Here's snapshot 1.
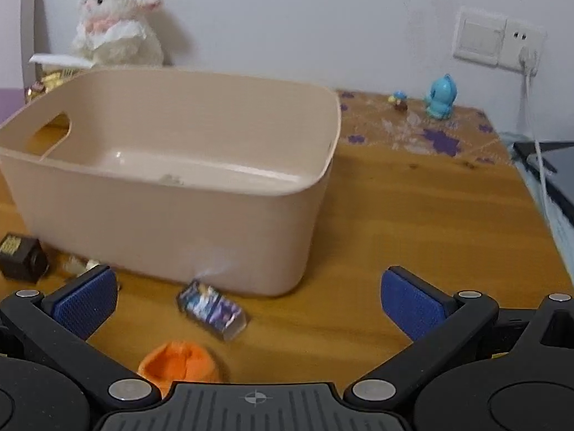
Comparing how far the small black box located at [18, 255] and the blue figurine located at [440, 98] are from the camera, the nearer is the small black box.
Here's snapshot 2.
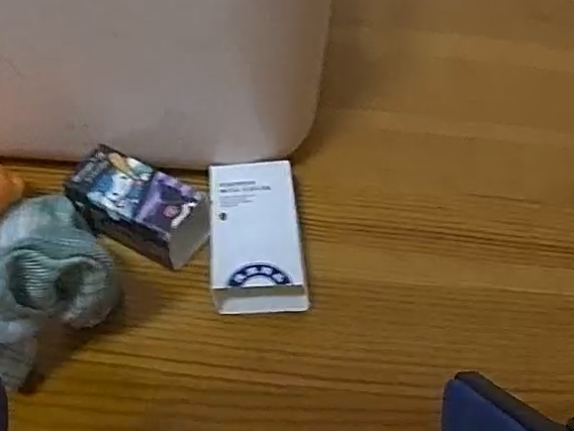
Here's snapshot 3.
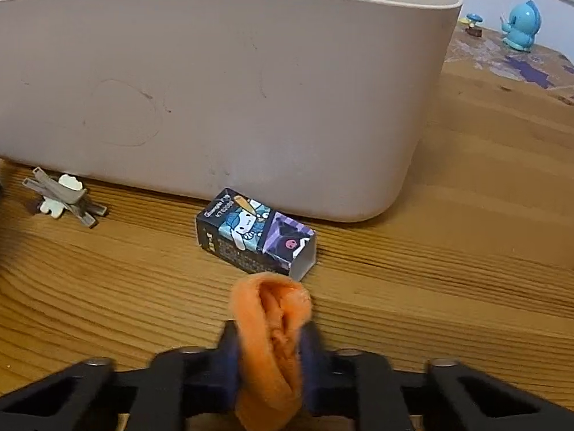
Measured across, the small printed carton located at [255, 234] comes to 1.2 inches.
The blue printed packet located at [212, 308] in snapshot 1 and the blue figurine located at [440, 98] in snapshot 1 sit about 19.9 inches from each other.
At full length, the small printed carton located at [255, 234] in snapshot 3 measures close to 2.2 inches.
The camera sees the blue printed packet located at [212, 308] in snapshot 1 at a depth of 11.6 inches.
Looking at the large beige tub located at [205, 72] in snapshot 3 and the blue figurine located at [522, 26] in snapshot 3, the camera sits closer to the large beige tub.
